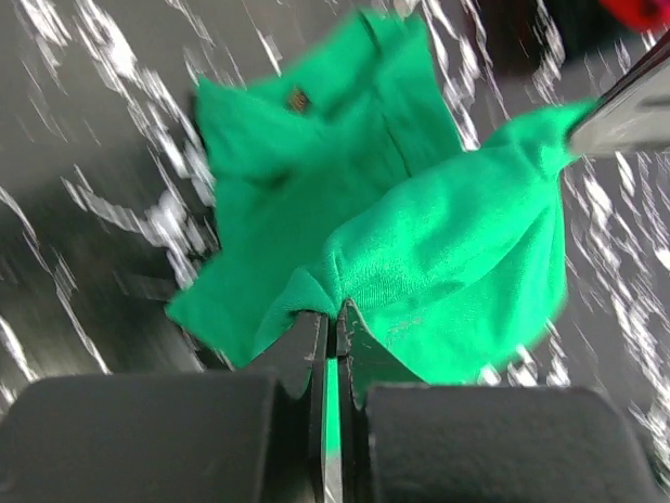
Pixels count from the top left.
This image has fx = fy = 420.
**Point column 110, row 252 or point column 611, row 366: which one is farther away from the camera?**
Point column 611, row 366, I'd say.

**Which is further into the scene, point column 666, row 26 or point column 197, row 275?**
Point column 666, row 26 is further away.

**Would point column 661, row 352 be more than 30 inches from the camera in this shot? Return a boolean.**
False

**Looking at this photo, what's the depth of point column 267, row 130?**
Point column 267, row 130 sits about 9.3 inches away.

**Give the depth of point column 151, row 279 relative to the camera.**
Looks like 8.7 inches.

